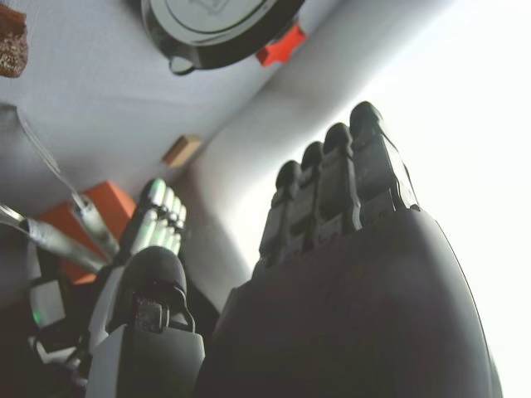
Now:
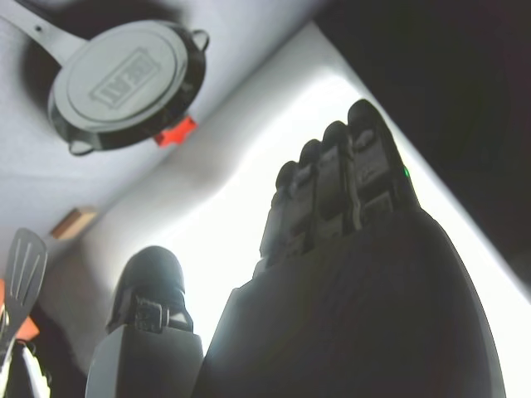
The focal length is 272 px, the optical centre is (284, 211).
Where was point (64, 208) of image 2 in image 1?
[172, 135]
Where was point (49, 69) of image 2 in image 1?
out of view
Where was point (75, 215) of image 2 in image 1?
[182, 142]
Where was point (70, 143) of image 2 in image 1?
[170, 59]
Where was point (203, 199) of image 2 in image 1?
[306, 131]
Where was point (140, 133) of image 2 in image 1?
[242, 47]
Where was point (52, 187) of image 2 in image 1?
[160, 113]
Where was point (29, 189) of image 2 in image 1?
[139, 114]
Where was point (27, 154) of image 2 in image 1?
[132, 74]
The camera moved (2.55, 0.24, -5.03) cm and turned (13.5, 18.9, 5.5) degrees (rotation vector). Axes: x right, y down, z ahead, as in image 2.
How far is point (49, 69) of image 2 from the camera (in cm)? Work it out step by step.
In image 1: out of view, so can't triangulate
Depth ≈ 19.9 cm
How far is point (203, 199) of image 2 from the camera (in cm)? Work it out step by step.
In image 1: (306, 131)
Lens distortion: small
Without the rotation = (306, 131) rotated by (-13.5, -18.9, -5.5) degrees = (211, 199)
Shift in x = 211 - 203 = 8 px, too small to triangulate
Depth ≈ 47.6 cm
